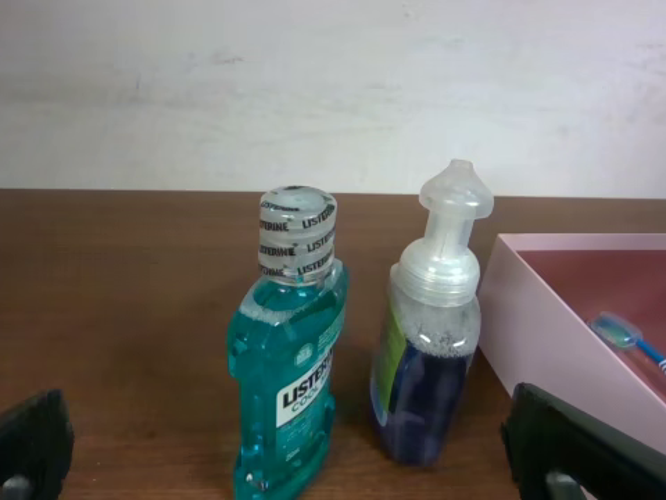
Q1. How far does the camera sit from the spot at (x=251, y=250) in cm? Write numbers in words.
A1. Forty-eight centimetres

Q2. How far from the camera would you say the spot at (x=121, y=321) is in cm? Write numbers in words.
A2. Thirty-six centimetres

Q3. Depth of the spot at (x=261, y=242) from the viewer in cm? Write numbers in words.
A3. Eighteen centimetres

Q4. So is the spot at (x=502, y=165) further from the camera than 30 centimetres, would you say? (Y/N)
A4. Y

